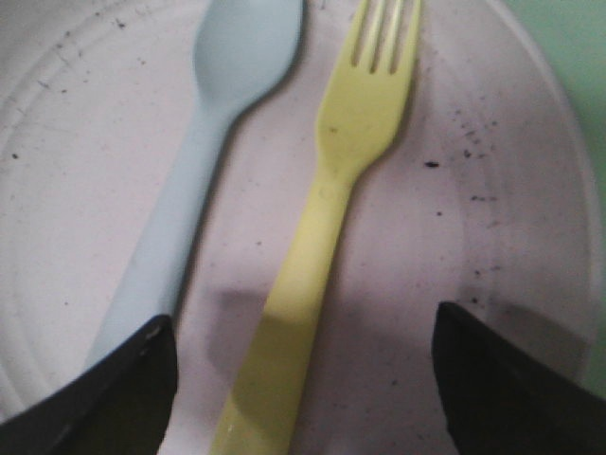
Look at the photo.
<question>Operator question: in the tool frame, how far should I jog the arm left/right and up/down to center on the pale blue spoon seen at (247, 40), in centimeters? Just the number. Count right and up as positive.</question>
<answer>[-2.0, 7.1]</answer>
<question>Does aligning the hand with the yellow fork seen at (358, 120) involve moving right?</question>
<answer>yep</answer>
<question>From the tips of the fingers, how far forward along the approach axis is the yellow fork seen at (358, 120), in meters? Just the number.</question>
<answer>0.045</answer>
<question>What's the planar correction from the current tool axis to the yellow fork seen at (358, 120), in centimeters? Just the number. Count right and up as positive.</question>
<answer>[1.4, 4.8]</answer>
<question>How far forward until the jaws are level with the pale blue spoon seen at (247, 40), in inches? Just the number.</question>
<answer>2.4</answer>
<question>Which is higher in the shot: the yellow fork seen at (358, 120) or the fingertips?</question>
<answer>the yellow fork seen at (358, 120)</answer>
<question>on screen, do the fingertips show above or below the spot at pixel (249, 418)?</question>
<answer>above</answer>
